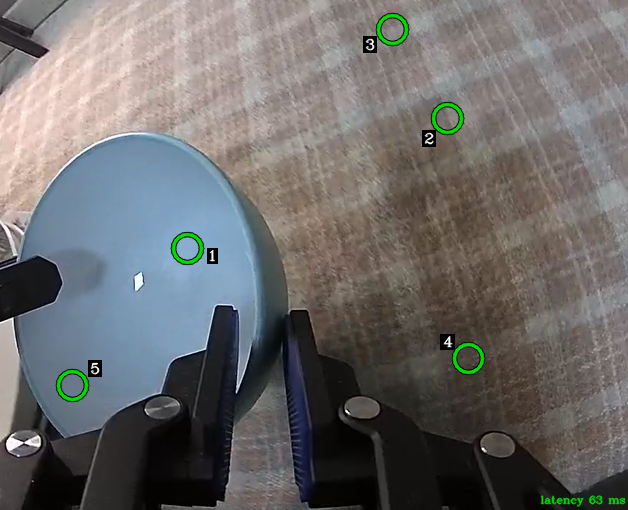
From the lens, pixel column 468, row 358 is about 16.0 centimeters away.
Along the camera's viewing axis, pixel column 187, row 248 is 14.3 centimeters out.
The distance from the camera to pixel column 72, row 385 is 13.9 centimeters.
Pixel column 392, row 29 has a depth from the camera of 20.1 centimeters.
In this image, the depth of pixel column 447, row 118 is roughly 18.2 centimeters.
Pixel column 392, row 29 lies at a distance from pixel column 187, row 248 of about 14.9 centimeters.
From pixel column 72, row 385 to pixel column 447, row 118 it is 18.4 centimeters.
